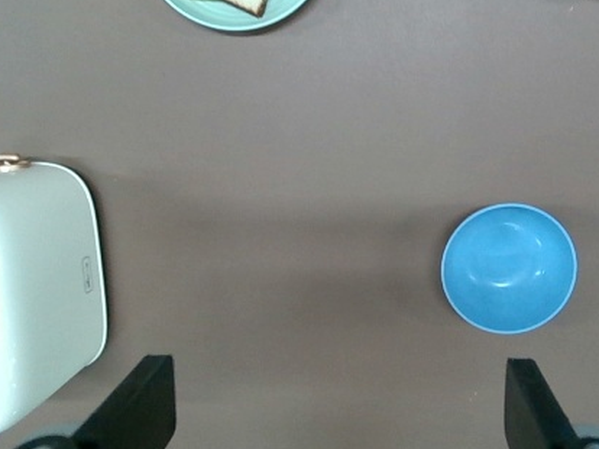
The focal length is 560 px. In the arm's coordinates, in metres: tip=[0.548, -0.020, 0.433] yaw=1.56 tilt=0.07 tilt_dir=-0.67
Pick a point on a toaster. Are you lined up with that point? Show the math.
Toaster: pixel (7, 322)
Going straight down, the gripper lands at: (386, 157)
Offset right in the image ≈ -0.318 m
Offset up in the image ≈ -0.111 m
Image right, in the arm's axes = (cos(yaw), sin(yaw)) = (cos(1.56), sin(1.56)) = (0.011, 1.000)
Image up, in the arm's axes = (-sin(yaw), cos(yaw)) = (-1.000, 0.011)
Move = offset right * image right + offset up * image up = -0.318 * (0.011, 1.000) + (-0.111) * (-1.000, 0.011) = (0.108, -0.319) m
New position = tip + move = (0.548, -0.020) + (0.108, -0.319) = (0.656, -0.339) m
Distance to move = sqrt(0.108^2 + (-0.319)^2) = 0.337 m
Lined up (within 0.02 m)? 0.337 >= 0.02, so no
